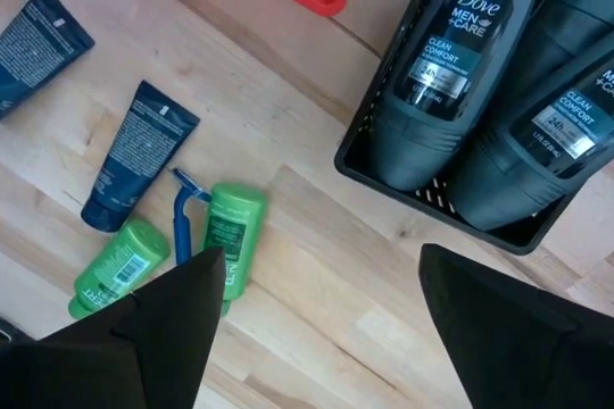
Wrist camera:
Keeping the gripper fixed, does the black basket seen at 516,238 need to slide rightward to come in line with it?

Nope.

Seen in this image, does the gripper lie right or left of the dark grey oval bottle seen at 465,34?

Left.

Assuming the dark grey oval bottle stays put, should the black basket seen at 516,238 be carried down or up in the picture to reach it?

Up.

